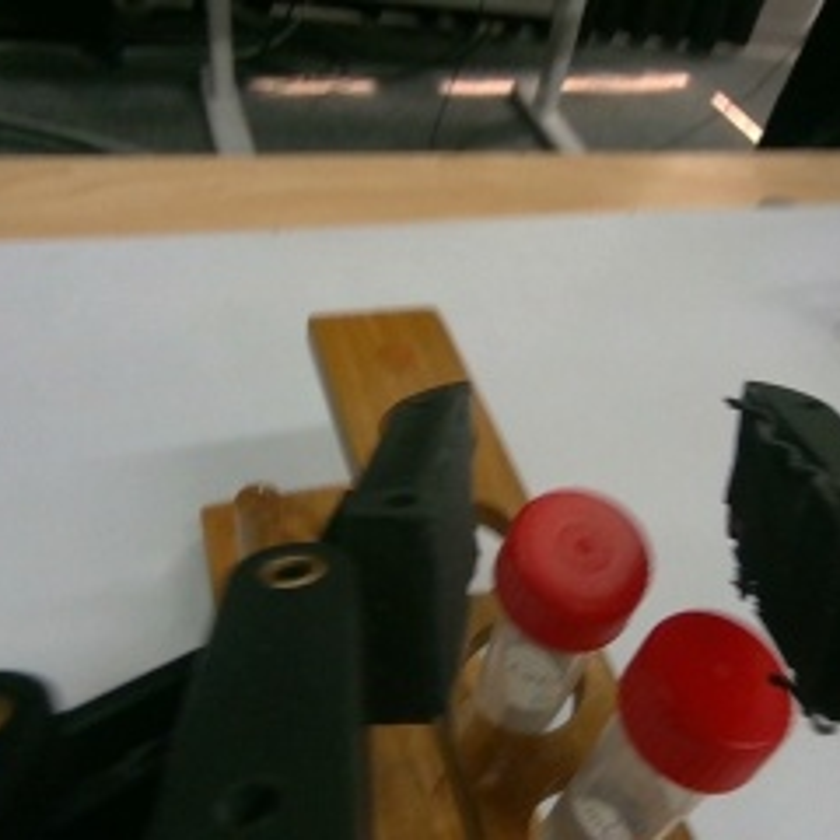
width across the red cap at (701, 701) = 2.0 centimeters.
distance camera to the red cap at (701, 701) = 9.2 centimeters.
